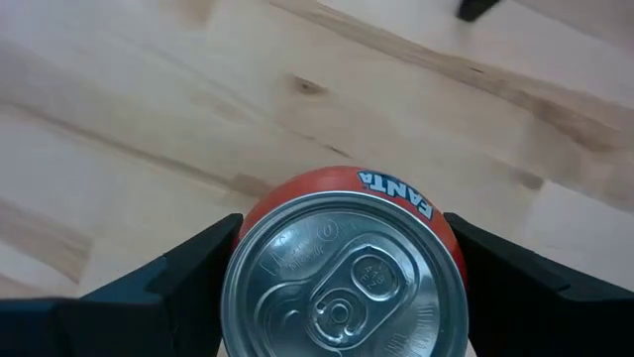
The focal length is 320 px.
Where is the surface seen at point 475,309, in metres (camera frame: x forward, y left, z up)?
(0.092, -0.045, -0.038)

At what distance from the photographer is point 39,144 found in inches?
7.13

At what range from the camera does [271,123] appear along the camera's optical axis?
18.4 cm

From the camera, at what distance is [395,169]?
0.618 feet

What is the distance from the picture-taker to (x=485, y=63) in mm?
185

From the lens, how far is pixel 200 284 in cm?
7.3

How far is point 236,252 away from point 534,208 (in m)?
0.192

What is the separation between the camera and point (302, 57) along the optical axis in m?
0.182

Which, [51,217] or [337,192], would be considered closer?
[337,192]

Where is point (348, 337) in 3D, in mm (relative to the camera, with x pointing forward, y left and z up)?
(64, -6, -32)

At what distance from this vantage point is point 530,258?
0.253 feet

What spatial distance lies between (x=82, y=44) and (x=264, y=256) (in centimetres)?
18.7

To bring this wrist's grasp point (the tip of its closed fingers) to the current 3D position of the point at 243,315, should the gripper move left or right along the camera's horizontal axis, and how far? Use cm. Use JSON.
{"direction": "left", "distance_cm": 2.6}

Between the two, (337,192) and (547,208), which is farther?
(547,208)

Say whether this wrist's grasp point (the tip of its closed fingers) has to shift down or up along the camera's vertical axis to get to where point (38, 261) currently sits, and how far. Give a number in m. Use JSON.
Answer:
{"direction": "down", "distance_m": 0.030}

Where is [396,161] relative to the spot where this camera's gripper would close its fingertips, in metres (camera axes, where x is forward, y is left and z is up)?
(0.079, -0.036, 0.028)

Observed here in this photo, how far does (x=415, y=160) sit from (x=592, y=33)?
126 mm

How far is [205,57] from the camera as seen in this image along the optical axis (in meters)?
0.180

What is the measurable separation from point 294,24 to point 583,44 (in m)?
0.168

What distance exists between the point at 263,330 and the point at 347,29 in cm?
16.5

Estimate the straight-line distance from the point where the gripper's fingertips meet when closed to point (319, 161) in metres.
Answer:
0.083

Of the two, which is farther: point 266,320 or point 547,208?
point 547,208

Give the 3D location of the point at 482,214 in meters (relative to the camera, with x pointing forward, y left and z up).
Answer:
(0.192, -0.099, -0.022)

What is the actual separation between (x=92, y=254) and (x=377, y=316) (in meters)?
0.190

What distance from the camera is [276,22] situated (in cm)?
18.0
